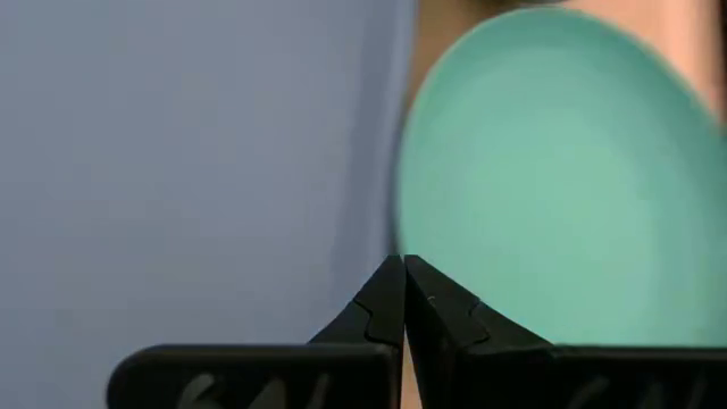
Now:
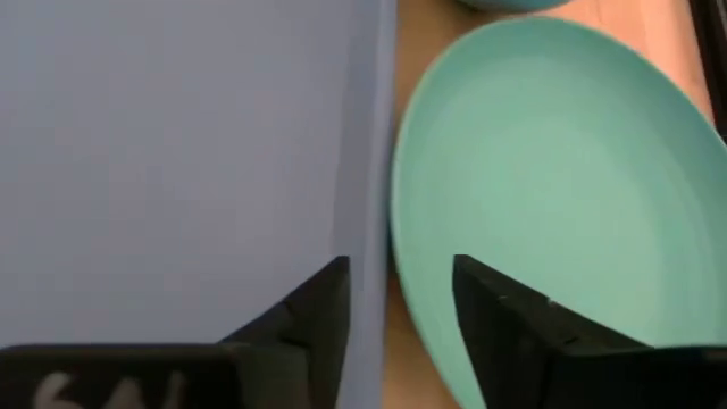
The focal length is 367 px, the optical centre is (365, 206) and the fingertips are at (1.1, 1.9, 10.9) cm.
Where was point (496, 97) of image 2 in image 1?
[504, 95]
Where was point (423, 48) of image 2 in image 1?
[440, 32]
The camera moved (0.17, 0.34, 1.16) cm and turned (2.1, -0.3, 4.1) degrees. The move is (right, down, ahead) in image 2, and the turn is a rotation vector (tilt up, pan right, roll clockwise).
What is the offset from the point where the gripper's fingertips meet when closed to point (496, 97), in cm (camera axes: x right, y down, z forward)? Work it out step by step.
In image 1: (504, 95)
Lens distortion: small, but the shift is too small to rely on once the turn is undone
Depth by eye ≈ 22.0 cm
Right of the camera = (x - centre x) · depth / focal length = (496 - 365) · 22.0 / 367 = 7.9 cm
Down from the camera = (y - centre y) · depth / focal length = (97 - 206) · 22.0 / 367 = -6.5 cm
From the fingertips = (right, down, depth) - fingertips = (7.9, -6.5, 22.0) - (1.1, 1.9, 10.9) = (6.8, -8.4, 11.1) cm
Between the fingers? no
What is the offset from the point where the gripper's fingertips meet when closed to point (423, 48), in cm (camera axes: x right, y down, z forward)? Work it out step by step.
In image 1: (440, 32)
Lens distortion: small
With the camera's turn undone = (440, 32) rotated by (-2.1, 0.3, -4.1) degrees = (429, 43)
Shift in x = 429 - 423 = 6 px, too small to triangulate
Depth by eye ≈ 22.0 cm
Right of the camera = (x - centre x) · depth / focal length = (423 - 365) · 22.0 / 367 = 3.5 cm
Down from the camera = (y - centre y) · depth / focal length = (48 - 206) · 22.0 / 367 = -9.5 cm
From the fingertips = (right, down, depth) - fingertips = (3.5, -9.5, 22.0) - (1.1, 1.9, 10.9) = (2.4, -11.4, 11.1) cm
Between the fingers? no
